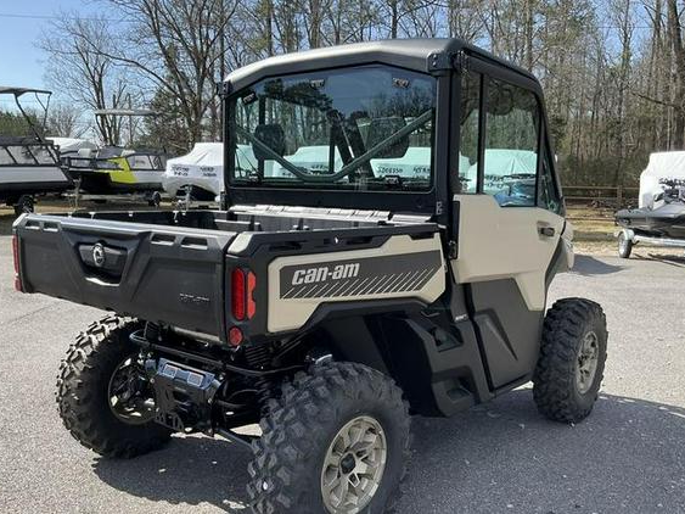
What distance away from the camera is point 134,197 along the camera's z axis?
71.3ft

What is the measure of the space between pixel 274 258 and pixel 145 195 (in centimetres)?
1978

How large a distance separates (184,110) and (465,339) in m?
27.3

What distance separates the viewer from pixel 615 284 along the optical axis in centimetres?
1046

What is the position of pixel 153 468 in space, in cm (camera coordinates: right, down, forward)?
(-107, 119, 371)

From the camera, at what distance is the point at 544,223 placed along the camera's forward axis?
4.15 metres

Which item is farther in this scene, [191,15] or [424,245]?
[191,15]

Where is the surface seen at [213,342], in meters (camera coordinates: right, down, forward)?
(-0.54, 0.36, 2.76)

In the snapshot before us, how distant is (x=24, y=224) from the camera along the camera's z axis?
3272 millimetres

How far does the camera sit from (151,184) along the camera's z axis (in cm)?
2120

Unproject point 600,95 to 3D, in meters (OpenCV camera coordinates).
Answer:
(11.98, -7.49, 30.68)

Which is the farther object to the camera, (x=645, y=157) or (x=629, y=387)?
(x=645, y=157)

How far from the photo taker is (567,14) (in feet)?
78.1

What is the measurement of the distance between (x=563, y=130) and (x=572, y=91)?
1.69 m

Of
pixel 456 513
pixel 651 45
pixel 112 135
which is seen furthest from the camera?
pixel 112 135

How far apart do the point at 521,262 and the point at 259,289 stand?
2.01 metres

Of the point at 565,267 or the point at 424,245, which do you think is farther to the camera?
the point at 565,267

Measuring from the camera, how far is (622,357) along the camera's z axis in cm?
632

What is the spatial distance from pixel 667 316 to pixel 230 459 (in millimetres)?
6405

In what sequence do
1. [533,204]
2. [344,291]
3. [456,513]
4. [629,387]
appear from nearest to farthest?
[344,291] < [456,513] < [533,204] < [629,387]

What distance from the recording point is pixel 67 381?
358 cm

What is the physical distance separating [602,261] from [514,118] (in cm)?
1021

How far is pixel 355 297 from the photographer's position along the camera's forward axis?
2.82m
